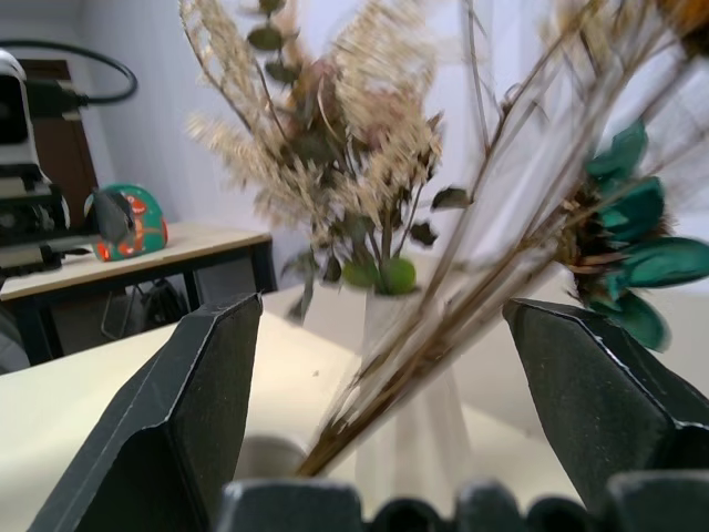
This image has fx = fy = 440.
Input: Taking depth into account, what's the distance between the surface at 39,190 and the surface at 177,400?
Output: 22 cm
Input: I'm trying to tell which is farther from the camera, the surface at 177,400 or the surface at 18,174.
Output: the surface at 18,174
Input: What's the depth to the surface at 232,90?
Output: 22 cm
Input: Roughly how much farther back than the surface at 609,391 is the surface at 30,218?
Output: 15 cm
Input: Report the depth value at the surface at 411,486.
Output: 26 cm
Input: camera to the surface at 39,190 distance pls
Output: 22 cm
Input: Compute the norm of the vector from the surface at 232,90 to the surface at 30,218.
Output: 12 cm
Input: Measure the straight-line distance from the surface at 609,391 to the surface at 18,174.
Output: 27 cm
